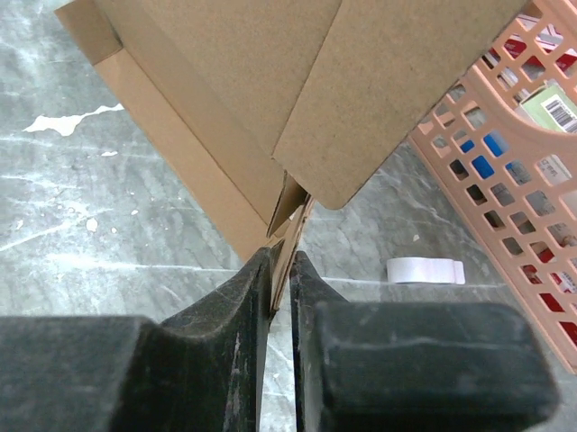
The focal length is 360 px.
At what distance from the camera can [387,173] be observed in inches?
10.49

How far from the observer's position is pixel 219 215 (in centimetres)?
24.6

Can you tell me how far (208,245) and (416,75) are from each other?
0.665ft

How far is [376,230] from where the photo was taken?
0.254 metres

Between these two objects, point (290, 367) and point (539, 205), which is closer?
point (539, 205)

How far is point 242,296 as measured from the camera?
95 mm

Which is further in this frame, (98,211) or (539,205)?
(98,211)

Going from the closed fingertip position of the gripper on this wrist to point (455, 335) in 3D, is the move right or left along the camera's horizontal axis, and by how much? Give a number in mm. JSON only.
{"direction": "right", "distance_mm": 18}

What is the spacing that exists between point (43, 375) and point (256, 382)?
82 mm

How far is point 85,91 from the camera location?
0.264m

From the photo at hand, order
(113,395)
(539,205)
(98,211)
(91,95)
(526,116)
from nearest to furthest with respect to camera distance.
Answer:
(113,395) → (539,205) → (526,116) → (98,211) → (91,95)

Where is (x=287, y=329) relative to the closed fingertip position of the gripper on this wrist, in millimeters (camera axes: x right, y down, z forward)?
(-2, 59, 82)

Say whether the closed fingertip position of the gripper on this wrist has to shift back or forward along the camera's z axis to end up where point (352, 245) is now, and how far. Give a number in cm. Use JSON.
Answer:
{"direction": "forward", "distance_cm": 10.1}

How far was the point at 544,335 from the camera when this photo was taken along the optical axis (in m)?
0.240

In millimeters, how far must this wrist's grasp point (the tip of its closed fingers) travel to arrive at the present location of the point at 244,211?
104

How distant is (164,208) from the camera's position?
24.6cm

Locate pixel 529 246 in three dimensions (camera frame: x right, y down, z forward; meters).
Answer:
(0.145, 0.020, 0.217)

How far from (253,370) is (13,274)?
214mm

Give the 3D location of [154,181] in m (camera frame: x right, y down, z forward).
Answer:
(-0.100, -0.023, 0.250)

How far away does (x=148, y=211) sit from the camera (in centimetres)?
24.5

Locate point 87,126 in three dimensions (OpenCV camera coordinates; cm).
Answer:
(-15.2, -6.4, 25.7)

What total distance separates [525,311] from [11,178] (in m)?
0.371

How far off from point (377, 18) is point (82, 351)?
6.5 centimetres

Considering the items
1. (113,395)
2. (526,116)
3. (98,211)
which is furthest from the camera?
(98,211)

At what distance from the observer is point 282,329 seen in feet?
0.760

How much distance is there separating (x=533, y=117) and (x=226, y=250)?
214 mm
